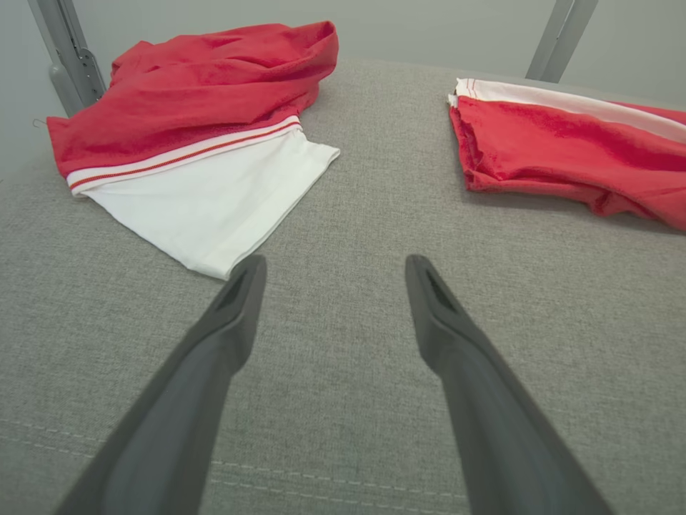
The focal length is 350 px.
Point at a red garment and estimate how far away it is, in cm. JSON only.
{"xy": [205, 86], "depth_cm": 25.9}
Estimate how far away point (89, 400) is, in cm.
15.9
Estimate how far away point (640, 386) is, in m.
0.167
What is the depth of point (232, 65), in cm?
28.0
